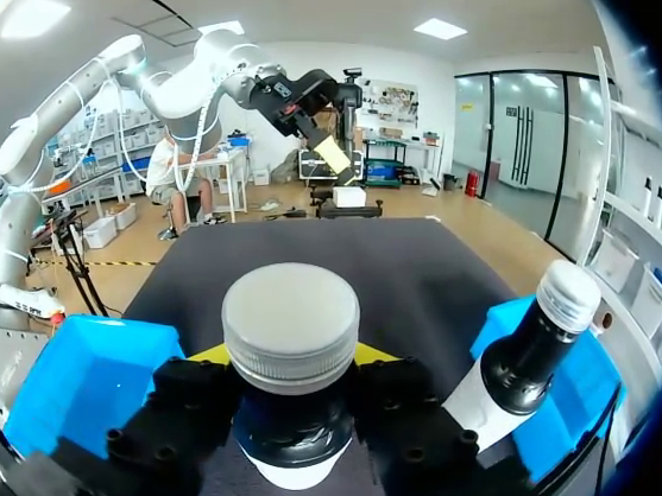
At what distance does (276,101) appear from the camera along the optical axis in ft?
0.96

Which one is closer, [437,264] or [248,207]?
[437,264]

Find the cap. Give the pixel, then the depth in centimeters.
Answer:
[291,318], 7.0 centimeters

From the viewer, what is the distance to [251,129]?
3588 millimetres

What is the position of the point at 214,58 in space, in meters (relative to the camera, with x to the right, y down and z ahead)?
(-0.178, -0.313, 0.289)

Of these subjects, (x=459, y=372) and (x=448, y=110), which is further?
(x=448, y=110)

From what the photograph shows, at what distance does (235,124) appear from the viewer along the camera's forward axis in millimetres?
3498

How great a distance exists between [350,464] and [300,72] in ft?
14.52

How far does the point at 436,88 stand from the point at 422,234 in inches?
181.14

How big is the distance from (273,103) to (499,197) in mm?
4119

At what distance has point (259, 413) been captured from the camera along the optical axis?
2.91 inches

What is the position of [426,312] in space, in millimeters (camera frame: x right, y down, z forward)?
(144, 96, 350)

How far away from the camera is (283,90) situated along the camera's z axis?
290 mm

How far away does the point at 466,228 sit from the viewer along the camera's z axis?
257.8 centimetres

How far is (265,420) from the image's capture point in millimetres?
73

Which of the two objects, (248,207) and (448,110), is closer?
(248,207)

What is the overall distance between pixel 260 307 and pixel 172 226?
2.46 m

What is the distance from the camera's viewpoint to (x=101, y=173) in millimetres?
1979
